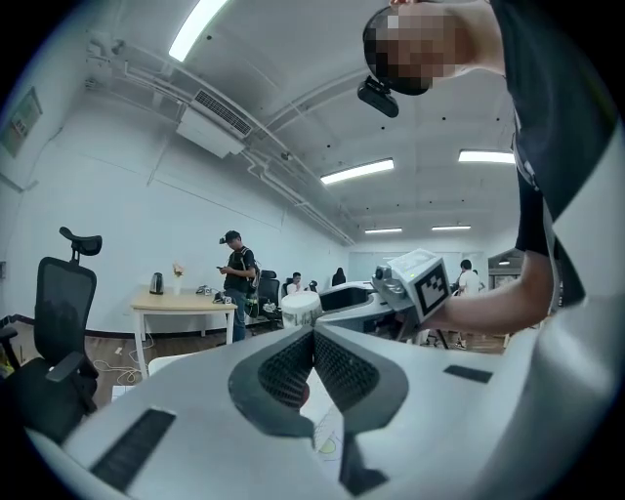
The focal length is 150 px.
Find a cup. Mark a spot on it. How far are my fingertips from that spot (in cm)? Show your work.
Where the fingertips would meet: pixel (321, 319), depth ≈ 11.0 cm
Cup: pixel (300, 308), depth ≈ 17.8 cm
Forward = object depth − fingertip depth = 17.8 − 11.0 = 6.8 cm
Right of the fingertips ≈ -2.2 cm
Down from the fingertips ≈ 1.8 cm
Total distance = √(forward² + right² + down²) = √(6.8² + (-2.2)² + 1.8²) = 7.4 cm
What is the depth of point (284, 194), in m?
2.961
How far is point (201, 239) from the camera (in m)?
2.025
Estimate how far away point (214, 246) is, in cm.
220.8
